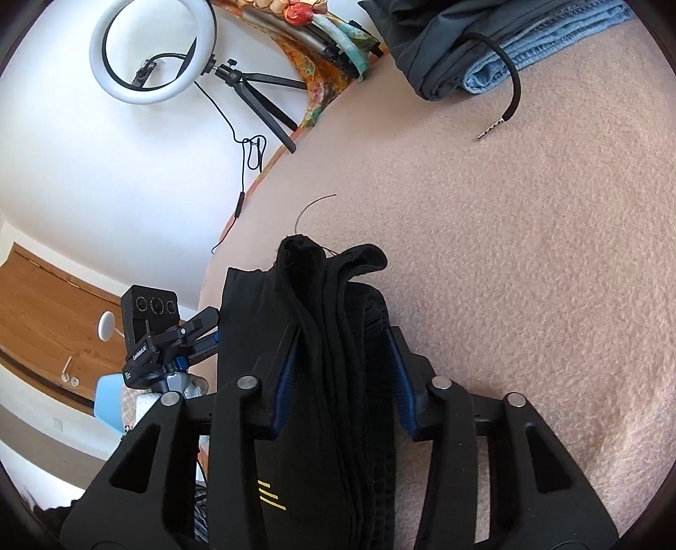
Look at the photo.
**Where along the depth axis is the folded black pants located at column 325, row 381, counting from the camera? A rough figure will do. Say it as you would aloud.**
ten centimetres

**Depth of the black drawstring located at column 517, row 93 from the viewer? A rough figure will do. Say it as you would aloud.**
ten centimetres

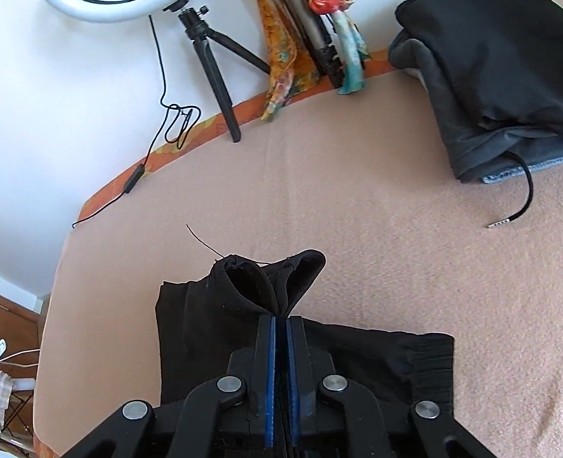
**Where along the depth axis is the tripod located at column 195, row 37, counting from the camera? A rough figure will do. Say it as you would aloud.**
thirty-three centimetres

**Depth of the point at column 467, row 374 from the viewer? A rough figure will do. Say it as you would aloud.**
fifteen centimetres

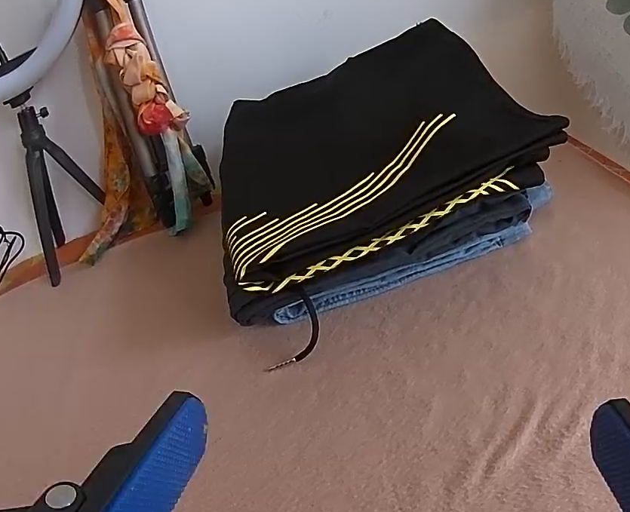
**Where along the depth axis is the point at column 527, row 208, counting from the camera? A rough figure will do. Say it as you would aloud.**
thirty-four centimetres

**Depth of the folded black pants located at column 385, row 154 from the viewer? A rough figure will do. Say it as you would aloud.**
thirty-four centimetres

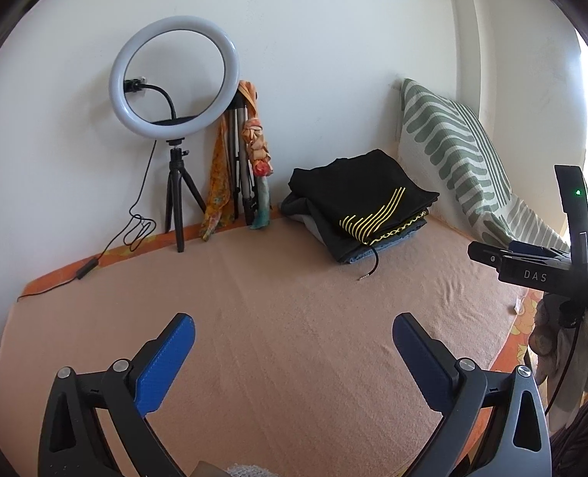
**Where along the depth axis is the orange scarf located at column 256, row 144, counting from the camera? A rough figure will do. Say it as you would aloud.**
forty-two centimetres

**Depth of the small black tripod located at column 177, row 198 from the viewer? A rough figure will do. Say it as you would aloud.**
forty-two centimetres

